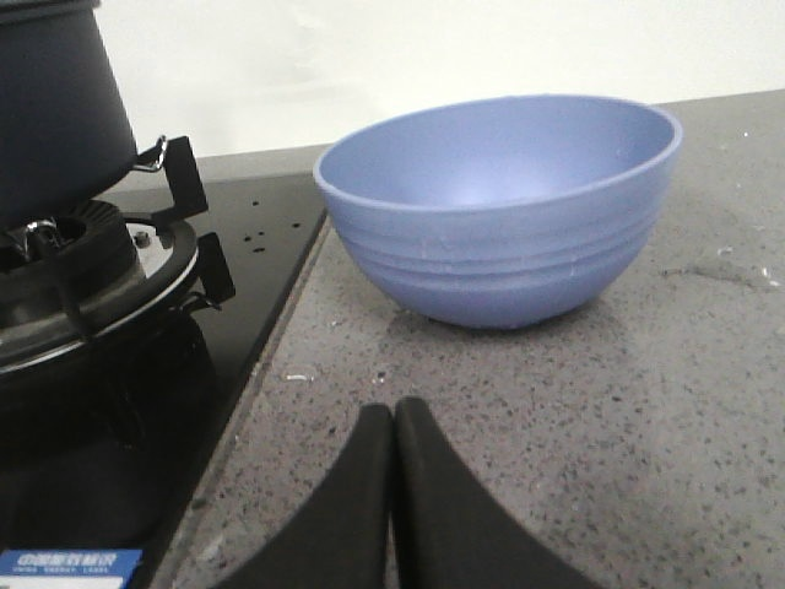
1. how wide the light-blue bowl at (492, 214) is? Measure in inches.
Around 4.7 in, I'd say.
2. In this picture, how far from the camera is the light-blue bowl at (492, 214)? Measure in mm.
189 mm from the camera.
